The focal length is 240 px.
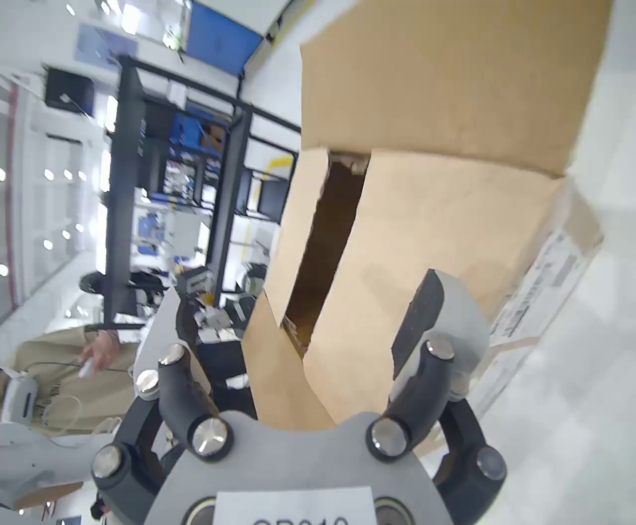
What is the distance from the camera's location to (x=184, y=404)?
6.3 cm

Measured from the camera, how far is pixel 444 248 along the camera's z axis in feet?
0.493

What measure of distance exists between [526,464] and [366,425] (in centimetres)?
30.0

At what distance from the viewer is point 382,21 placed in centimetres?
17.2

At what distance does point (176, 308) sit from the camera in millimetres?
98

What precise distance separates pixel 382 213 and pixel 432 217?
4.4cm

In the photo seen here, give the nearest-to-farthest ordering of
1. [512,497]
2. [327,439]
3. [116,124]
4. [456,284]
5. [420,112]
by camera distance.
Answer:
[327,439], [456,284], [420,112], [512,497], [116,124]

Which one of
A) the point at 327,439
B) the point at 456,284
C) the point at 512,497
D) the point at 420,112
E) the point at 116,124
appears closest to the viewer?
the point at 327,439

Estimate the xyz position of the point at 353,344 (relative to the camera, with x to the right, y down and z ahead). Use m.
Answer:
(0.038, 0.077, 0.215)

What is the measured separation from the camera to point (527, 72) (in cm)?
10.4

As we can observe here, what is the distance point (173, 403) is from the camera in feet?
0.208

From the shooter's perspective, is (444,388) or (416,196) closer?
(444,388)

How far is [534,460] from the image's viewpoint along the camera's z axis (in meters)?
0.207

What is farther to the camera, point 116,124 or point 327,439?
point 116,124

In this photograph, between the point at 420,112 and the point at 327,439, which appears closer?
the point at 327,439

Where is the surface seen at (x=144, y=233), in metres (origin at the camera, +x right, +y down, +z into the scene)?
(-1.921, -0.283, 2.748)

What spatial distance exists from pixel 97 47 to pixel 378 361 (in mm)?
3737

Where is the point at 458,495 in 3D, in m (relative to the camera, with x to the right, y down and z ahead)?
(0.036, 0.057, 0.053)

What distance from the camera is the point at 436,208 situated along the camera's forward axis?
0.510 ft

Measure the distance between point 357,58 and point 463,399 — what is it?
260 millimetres

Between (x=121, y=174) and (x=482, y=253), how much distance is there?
2.764ft

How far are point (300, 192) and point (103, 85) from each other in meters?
3.496

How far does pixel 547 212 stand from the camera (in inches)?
4.22
